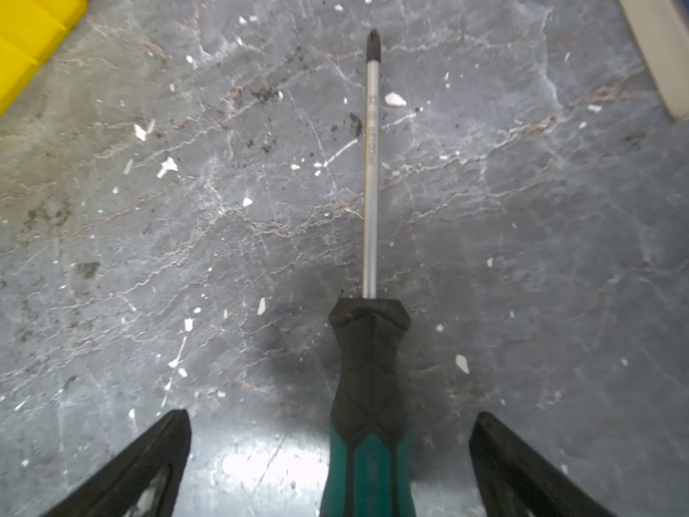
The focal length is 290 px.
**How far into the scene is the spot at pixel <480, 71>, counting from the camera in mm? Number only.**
118

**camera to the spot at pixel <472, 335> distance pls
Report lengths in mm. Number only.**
113

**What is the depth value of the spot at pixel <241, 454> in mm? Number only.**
122

